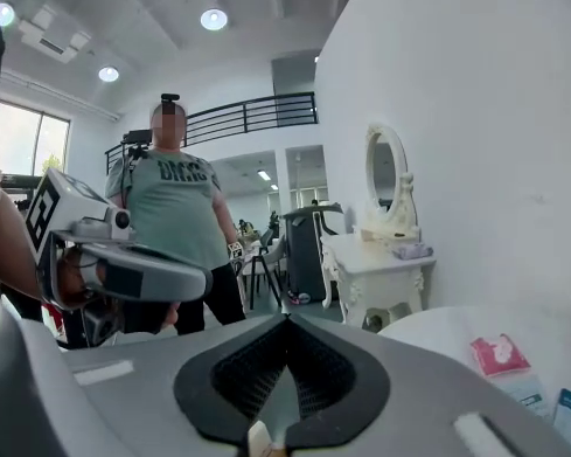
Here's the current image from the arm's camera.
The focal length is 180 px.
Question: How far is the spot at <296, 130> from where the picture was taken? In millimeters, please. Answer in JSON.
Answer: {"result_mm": 3339}

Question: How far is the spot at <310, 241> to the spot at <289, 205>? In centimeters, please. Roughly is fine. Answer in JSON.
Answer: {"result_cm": 166}

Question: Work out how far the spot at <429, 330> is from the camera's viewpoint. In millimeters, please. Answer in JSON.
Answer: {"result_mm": 283}

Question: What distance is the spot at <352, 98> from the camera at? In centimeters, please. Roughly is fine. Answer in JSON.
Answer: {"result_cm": 141}

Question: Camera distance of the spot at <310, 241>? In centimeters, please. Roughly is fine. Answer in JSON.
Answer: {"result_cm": 188}

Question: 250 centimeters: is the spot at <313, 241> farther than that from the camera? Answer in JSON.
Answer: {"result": false}

